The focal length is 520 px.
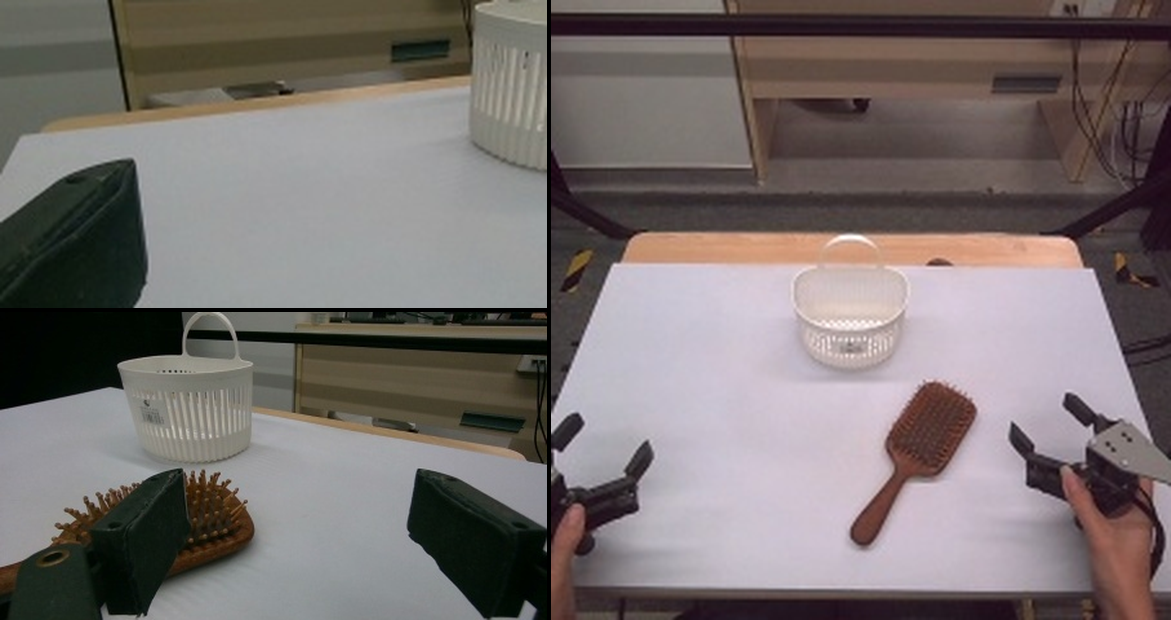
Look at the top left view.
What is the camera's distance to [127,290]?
8.7 cm

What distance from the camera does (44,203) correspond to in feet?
0.254

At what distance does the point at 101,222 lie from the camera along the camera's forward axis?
79 mm

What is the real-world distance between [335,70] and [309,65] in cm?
8.9

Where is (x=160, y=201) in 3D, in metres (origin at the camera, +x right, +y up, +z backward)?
(-0.068, -0.030, -0.333)

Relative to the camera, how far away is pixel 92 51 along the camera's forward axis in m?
1.380

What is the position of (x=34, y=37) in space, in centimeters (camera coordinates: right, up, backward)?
(-57.7, 28.6, -133.3)

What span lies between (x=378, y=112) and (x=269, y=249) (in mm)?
219

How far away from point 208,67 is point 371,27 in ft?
1.652

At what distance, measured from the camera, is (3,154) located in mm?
1423

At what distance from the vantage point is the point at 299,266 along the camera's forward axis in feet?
0.864

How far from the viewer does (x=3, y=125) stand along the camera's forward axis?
1.393m

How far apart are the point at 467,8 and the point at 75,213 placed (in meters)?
1.726

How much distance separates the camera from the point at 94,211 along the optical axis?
7.8 centimetres

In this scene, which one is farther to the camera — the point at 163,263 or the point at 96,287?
the point at 163,263

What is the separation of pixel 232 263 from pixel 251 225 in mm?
36

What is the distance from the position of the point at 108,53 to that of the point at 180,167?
111.3 cm

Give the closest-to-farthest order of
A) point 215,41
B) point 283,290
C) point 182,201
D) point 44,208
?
point 44,208, point 283,290, point 182,201, point 215,41

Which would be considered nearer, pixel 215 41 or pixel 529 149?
pixel 529 149

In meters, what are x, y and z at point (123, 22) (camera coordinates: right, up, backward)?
(-0.385, 0.341, -1.392)

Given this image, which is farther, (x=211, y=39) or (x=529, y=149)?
(x=211, y=39)

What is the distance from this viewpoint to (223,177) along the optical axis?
358mm

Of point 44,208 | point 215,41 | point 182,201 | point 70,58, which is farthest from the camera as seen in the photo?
point 215,41
